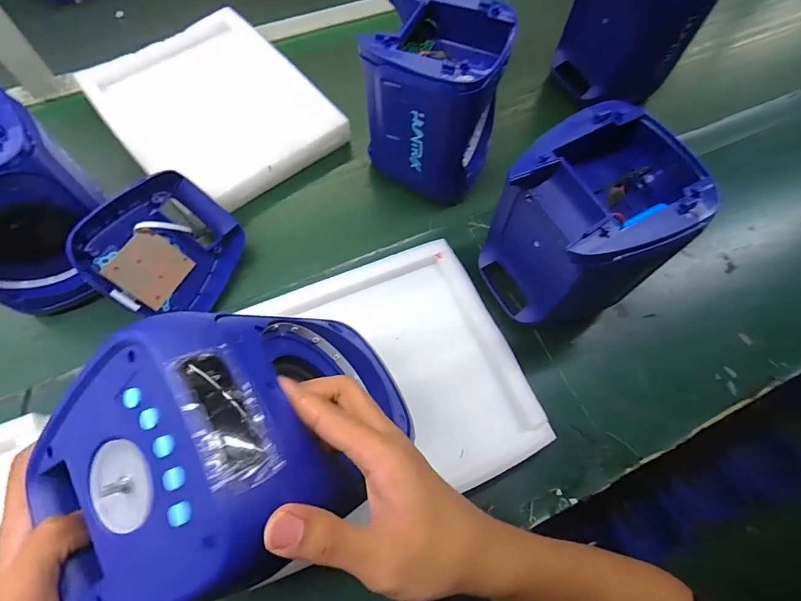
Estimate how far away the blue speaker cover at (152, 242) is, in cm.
54.2
